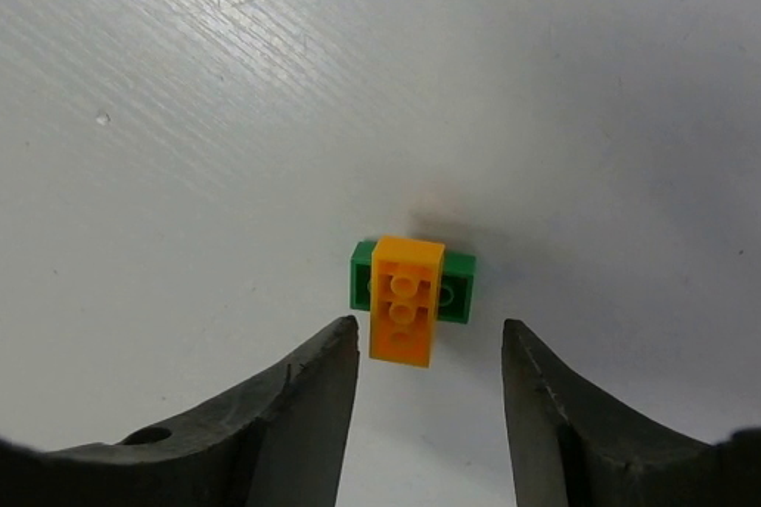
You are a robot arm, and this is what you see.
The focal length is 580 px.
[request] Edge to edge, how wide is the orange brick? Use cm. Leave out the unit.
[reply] 1.6
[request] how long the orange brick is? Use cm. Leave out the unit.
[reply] 3.2
